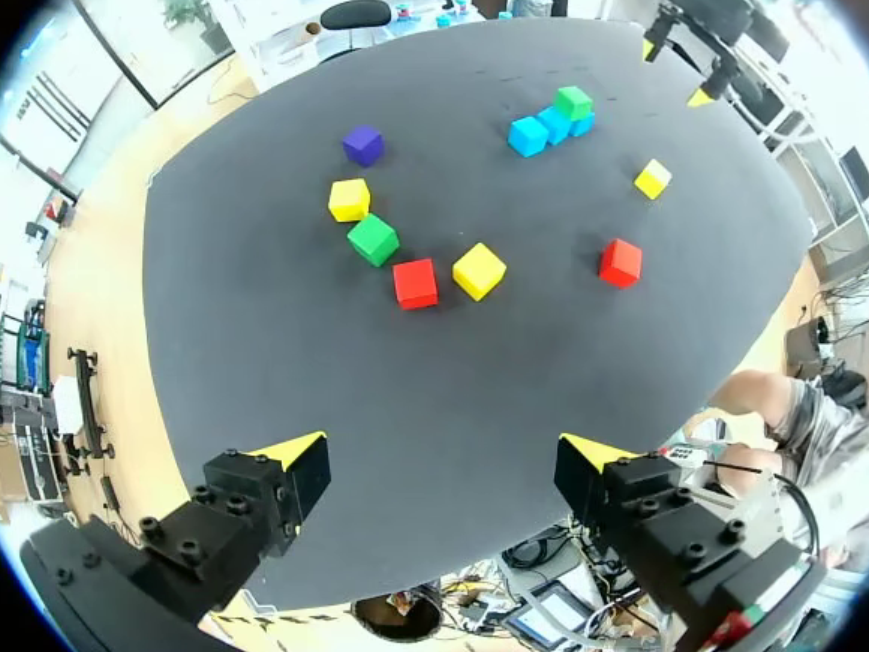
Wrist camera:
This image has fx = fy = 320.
is the yellow cube at (478,270) thinner than 2cm across
Answer yes or no. Answer: no
Find the distance between the red cube at (415,285) and the yellow cube at (478,270). Give it in centimetres. Answer in a sentence. Answer: From the red cube at (415,285) to the yellow cube at (478,270) it is 5.0cm.
Which lies at the greater depth: the yellow cube at (478,270) or the purple cube at (364,143)? Answer in a sentence. Answer: From the camera's viewpoint, the farther of the yellow cube at (478,270) and the purple cube at (364,143) is the purple cube.
